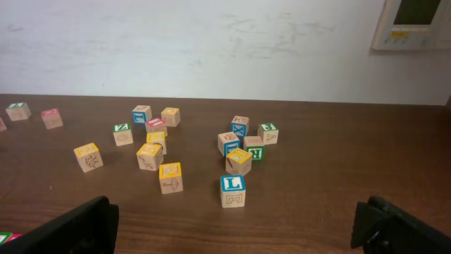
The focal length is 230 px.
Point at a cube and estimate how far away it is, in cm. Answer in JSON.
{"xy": [232, 182], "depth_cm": 31.0}
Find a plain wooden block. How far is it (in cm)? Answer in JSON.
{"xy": [171, 112], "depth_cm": 50.0}
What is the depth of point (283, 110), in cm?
58.5
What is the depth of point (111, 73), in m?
0.618
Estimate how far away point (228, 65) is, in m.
0.598
